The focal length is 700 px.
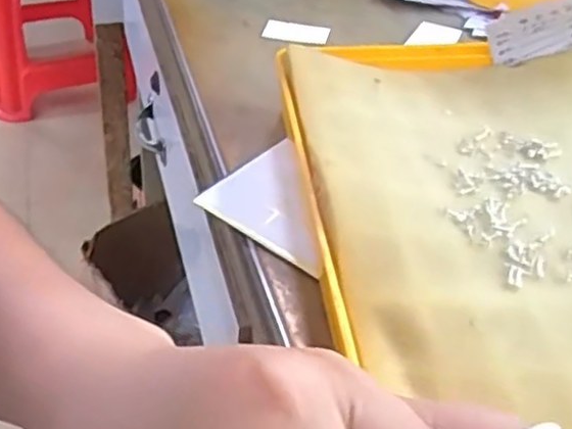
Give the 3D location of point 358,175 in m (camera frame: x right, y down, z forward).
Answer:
(0.034, -0.019, 0.338)

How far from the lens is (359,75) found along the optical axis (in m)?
0.426

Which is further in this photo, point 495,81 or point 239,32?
point 239,32

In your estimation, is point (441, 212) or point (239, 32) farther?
point (239, 32)

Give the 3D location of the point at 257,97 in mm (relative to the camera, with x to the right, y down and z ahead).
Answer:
(-19, -78, 457)

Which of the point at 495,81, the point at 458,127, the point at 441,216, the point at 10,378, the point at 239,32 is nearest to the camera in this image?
the point at 10,378

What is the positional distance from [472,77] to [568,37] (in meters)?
0.067

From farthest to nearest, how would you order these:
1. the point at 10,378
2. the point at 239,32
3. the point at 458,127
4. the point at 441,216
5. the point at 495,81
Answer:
the point at 239,32 → the point at 495,81 → the point at 458,127 → the point at 441,216 → the point at 10,378

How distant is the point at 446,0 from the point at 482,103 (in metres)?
0.215

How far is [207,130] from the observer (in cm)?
43.6

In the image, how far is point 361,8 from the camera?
585mm

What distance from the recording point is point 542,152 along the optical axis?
380 millimetres

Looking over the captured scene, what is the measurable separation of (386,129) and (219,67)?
167 mm

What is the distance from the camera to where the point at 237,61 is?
0.505 m

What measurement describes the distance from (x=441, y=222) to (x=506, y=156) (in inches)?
2.99

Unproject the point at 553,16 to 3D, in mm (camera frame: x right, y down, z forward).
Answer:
(160, -119, 416)

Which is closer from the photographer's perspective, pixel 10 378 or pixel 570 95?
pixel 10 378

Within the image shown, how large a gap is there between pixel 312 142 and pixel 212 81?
0.505ft

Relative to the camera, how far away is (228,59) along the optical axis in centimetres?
50.7

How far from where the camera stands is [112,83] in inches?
39.67

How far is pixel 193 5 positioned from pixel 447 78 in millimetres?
244

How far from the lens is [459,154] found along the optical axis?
376 mm

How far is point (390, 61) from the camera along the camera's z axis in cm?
43.9
